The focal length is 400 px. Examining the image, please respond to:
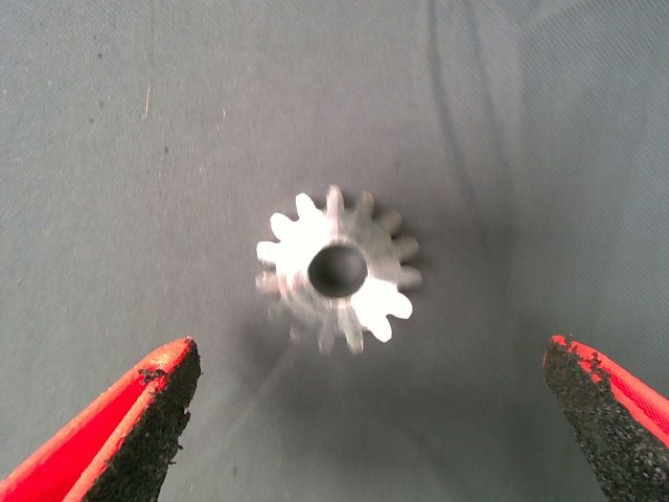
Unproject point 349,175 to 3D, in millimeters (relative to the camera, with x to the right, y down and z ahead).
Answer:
(3, -22, 125)

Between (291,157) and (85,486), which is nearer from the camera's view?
(85,486)

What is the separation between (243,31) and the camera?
121mm

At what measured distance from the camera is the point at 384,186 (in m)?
0.125

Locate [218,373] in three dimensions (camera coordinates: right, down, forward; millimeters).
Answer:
(-41, 43, 135)

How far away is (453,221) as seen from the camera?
0.126m

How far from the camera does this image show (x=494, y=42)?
120 mm

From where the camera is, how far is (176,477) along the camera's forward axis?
0.458 feet

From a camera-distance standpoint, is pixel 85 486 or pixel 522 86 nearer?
pixel 85 486

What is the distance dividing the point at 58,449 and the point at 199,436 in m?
0.084

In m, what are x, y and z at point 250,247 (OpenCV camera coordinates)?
(-0.029, 0.001, 0.129)

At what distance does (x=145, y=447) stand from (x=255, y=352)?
63 mm

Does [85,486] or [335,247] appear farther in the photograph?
[335,247]

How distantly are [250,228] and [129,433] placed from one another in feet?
0.238

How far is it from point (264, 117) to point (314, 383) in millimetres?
88

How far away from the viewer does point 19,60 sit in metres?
0.124

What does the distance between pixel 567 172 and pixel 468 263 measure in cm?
4.1

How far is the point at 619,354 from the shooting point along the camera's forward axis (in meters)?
0.128

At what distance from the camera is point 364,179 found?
0.411 feet

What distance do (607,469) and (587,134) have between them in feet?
0.308

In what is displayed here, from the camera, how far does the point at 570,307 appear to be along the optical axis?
0.422ft
